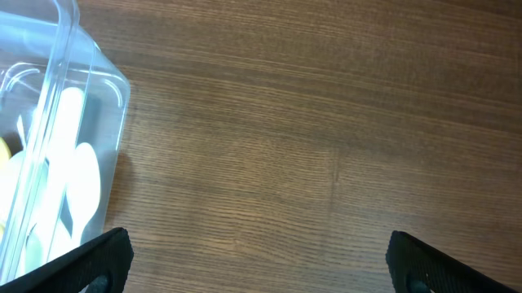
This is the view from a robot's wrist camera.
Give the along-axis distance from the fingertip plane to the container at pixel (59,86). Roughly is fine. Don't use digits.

six centimetres

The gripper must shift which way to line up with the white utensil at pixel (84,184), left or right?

left

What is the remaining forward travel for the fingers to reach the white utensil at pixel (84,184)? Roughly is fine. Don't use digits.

ten centimetres

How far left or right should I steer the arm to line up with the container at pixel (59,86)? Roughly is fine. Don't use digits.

left: ten centimetres

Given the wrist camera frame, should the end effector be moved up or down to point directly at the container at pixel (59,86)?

up

